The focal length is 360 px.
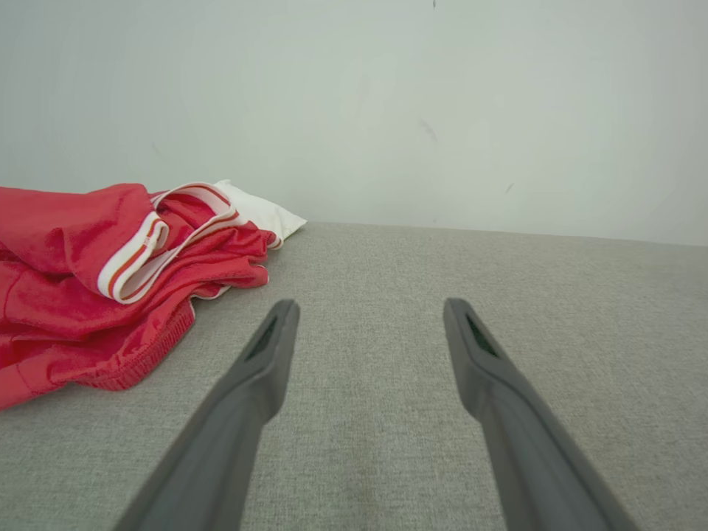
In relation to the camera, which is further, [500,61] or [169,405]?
[500,61]

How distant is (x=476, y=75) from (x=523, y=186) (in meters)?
0.204

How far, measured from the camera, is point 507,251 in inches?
14.82

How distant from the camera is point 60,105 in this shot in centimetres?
52.9

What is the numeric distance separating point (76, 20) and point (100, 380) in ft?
1.780

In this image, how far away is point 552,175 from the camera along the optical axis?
1.981 ft

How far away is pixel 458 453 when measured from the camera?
18.5cm

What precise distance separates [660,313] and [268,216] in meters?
0.358

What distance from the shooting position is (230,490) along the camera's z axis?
2.48 inches

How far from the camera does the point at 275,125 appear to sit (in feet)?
1.802

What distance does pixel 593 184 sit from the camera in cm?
61.3

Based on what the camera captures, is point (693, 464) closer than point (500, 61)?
Yes

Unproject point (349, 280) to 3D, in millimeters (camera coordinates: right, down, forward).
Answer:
(-3, 13, 306)

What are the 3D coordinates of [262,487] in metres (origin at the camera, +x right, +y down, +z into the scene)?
(-0.042, 0.102, 0.168)

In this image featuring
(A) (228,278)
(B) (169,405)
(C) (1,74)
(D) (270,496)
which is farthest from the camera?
(C) (1,74)

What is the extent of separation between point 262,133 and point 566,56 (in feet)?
1.531

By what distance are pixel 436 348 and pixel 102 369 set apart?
0.640 ft

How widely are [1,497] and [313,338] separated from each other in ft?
0.552

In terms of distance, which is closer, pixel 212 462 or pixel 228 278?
pixel 212 462

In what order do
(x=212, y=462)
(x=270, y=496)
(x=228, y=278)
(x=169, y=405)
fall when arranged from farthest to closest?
(x=228, y=278) > (x=169, y=405) > (x=270, y=496) > (x=212, y=462)

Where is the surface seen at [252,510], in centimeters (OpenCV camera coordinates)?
(-4.4, 10.8, 16.0)

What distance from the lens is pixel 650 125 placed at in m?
0.564

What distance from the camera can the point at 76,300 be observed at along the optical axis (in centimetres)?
21.6
